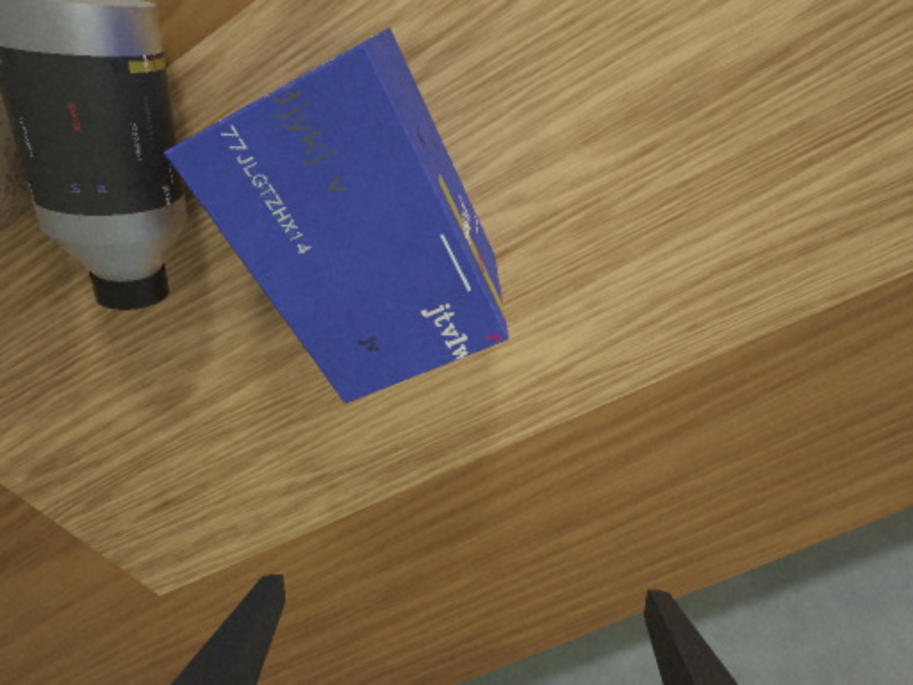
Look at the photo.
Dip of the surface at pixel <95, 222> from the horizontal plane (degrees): 14
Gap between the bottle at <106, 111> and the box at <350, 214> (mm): 21
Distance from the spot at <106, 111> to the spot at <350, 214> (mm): 97
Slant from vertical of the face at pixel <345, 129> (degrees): 90
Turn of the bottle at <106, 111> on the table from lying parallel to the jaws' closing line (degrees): 84
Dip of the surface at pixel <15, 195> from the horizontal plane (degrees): 88
